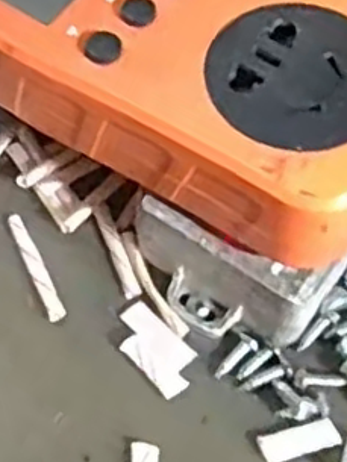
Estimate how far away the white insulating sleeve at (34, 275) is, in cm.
24.9
